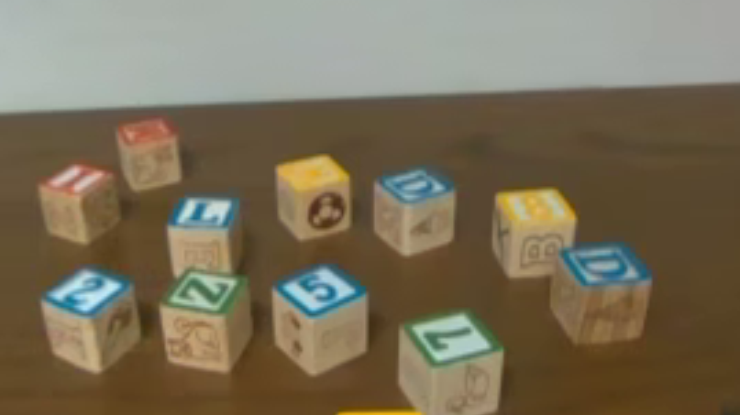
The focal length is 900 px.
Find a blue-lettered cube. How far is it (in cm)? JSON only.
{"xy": [601, 289], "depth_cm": 36.4}
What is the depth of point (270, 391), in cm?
36.7
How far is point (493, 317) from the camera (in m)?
0.40
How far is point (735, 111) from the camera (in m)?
0.57
